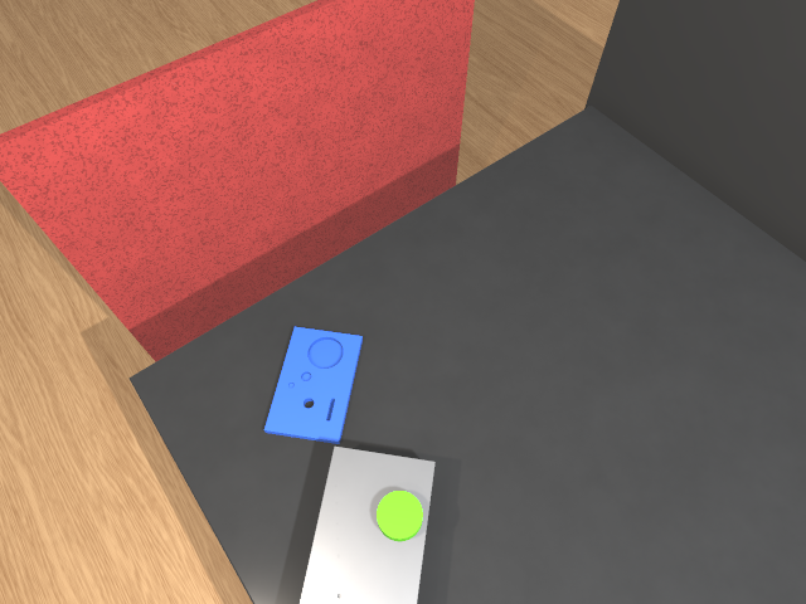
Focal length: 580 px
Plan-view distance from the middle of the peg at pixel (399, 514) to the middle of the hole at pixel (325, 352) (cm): 24.5cm
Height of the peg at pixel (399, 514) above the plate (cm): 1.6cm
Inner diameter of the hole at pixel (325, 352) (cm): 4.8cm
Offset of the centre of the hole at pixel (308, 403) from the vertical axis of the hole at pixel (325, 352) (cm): 7.4cm
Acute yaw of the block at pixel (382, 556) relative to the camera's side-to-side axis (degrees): 81°
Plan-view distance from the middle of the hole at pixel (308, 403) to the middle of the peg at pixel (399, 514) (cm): 19.1cm
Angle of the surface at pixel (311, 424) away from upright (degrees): 90°
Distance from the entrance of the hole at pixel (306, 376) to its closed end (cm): 0.6cm
